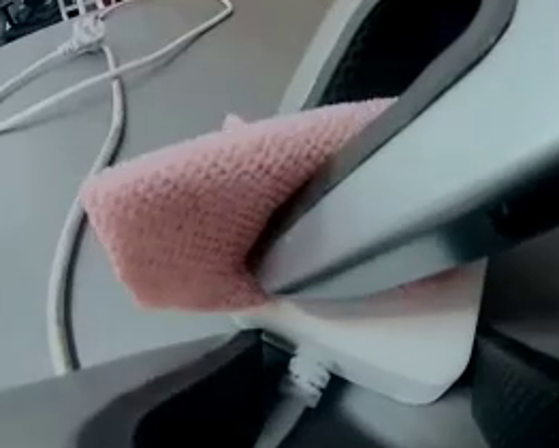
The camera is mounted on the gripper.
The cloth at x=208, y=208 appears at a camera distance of 8.1 centimeters.
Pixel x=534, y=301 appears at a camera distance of 10.9 centimeters.
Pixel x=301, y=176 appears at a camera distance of 8.6 centimeters.
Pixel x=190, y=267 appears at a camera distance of 8.9 centimeters.
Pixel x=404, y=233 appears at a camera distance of 6.0 centimeters.
